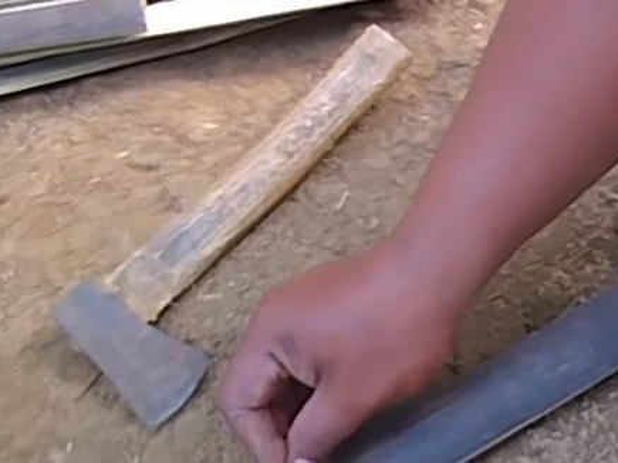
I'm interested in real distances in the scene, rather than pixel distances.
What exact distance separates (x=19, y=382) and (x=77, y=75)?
22.5cm

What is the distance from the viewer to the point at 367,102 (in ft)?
1.69

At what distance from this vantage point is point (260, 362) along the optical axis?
37.0 centimetres

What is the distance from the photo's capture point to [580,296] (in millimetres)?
456

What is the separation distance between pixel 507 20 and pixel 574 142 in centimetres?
6.1

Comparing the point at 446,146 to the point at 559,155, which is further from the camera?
the point at 446,146

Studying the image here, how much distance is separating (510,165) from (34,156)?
34.1 cm

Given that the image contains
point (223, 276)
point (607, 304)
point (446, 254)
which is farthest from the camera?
point (223, 276)

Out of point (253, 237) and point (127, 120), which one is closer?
point (253, 237)

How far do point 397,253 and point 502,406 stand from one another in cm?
10.1

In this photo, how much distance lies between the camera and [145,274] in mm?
473

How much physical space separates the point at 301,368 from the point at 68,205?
0.748ft

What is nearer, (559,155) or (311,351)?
(559,155)

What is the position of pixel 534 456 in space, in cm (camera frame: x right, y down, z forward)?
(11.6, 11.6, 42.0)

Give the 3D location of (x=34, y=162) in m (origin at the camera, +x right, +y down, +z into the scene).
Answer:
(-0.180, -0.045, 0.547)

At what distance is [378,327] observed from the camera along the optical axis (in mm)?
359

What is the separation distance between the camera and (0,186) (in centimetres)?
54.1

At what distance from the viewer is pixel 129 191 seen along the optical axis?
52.3 cm

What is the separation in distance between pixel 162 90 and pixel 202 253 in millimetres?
147

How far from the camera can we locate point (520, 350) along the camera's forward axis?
421 mm

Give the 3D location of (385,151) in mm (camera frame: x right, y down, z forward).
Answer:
(49, -51, 523)

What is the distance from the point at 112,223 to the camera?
1.672ft

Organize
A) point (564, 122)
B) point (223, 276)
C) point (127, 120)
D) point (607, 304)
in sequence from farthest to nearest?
point (127, 120)
point (223, 276)
point (607, 304)
point (564, 122)
